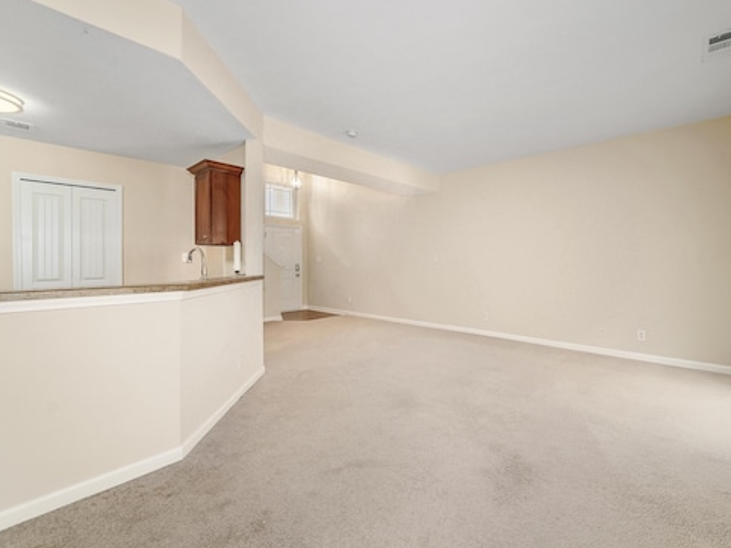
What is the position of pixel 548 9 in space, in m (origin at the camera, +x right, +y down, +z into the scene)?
(1.14, -1.63, 1.93)

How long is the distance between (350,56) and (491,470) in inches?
118

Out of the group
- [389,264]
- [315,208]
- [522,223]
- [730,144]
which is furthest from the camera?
[315,208]

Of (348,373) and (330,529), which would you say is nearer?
(330,529)

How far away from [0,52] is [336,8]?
2057mm

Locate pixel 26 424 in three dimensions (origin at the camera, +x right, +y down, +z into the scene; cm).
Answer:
(-165, 73, 193)

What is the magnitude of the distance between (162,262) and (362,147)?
3.21 m

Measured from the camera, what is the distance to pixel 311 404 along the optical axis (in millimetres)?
3129

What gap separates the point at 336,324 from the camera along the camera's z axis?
6.77 meters

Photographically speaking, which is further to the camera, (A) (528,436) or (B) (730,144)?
(B) (730,144)

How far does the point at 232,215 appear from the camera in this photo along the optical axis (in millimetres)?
3677

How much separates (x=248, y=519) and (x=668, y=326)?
466cm

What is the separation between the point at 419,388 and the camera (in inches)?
135

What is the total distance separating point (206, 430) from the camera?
271 centimetres

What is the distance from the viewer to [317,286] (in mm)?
8619

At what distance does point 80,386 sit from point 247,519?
115 cm

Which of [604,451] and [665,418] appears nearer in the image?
[604,451]

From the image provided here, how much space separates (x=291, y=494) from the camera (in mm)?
1971

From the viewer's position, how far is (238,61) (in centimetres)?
268

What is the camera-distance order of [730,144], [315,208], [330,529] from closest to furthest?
1. [330,529]
2. [730,144]
3. [315,208]

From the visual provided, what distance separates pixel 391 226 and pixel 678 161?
4.62 meters

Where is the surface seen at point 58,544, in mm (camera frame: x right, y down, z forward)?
(-1341, 1190, 1742)

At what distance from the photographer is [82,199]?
4478 millimetres
